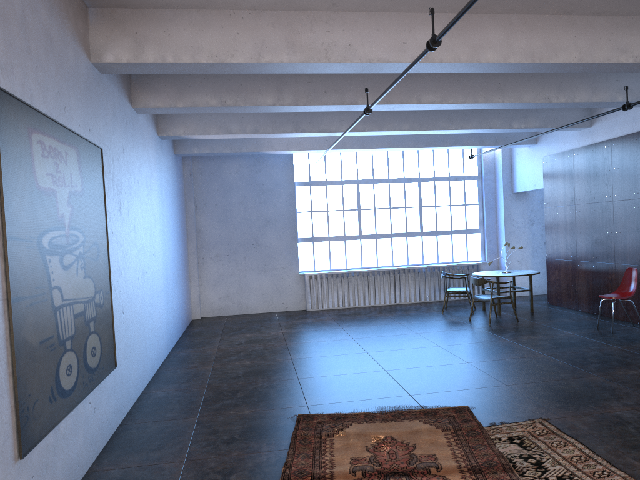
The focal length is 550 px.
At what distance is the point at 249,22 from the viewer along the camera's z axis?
537 centimetres

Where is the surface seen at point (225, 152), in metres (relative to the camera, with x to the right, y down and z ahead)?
(-2.35, -1.98, 11.01)

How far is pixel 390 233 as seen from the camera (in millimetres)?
13358

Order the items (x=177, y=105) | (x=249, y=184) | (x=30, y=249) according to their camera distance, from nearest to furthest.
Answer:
(x=30, y=249) → (x=177, y=105) → (x=249, y=184)

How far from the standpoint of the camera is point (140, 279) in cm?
684

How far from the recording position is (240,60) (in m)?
5.36

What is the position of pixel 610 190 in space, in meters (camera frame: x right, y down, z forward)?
(4.67, -1.08, 9.67)

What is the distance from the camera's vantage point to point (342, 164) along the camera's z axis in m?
13.1

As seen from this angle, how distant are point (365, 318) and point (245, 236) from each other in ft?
11.5

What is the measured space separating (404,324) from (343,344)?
187 centimetres

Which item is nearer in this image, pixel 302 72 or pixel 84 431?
pixel 84 431

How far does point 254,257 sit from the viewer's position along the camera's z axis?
12725mm

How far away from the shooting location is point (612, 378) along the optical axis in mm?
6148

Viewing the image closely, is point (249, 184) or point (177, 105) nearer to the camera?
point (177, 105)

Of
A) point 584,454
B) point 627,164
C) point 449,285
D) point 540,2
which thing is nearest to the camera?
point 584,454

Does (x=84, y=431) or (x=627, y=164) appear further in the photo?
(x=627, y=164)

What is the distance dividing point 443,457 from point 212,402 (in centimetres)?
284

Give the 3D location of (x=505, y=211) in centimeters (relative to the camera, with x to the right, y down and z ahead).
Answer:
(389, -97, 1330)

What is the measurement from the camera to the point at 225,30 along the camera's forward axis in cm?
533

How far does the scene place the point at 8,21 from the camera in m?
3.34

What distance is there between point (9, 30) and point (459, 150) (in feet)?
37.4

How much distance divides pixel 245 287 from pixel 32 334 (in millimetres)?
9317

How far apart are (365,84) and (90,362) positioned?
4886 mm
